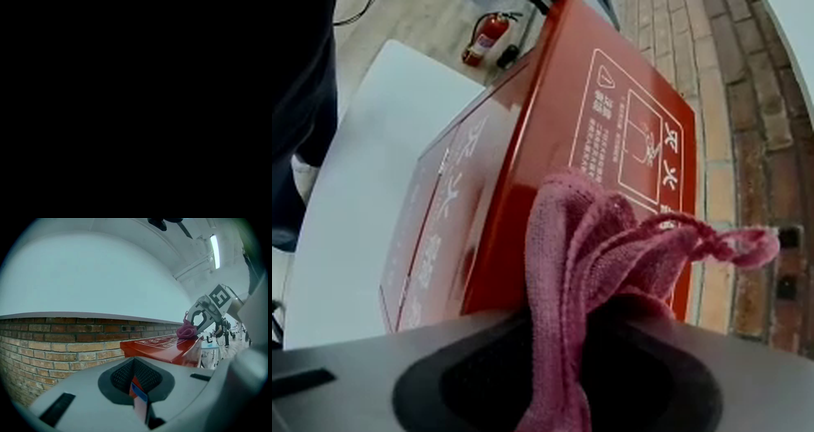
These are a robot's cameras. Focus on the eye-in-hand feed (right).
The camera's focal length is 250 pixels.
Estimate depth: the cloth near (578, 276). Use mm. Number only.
100

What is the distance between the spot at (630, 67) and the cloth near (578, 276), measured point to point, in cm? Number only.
17.4

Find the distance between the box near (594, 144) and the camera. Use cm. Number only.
14.5

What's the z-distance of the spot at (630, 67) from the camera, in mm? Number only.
173

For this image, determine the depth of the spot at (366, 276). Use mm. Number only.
491

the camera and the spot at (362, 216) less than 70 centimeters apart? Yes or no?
yes

